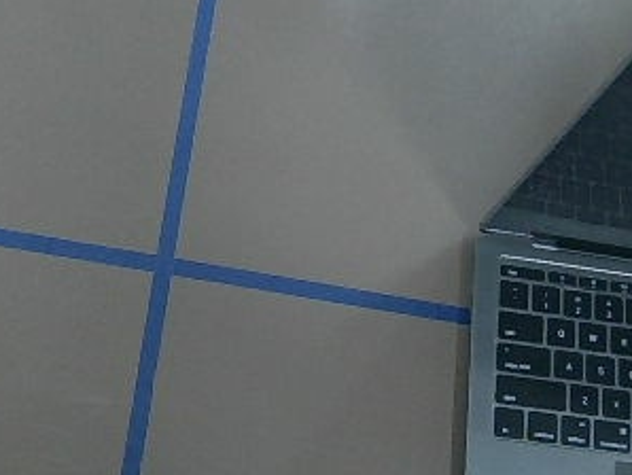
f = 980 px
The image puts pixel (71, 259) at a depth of 52.8 cm.
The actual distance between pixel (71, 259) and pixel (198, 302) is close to 7.3 cm.
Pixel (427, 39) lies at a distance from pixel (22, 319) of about 29.4 cm.
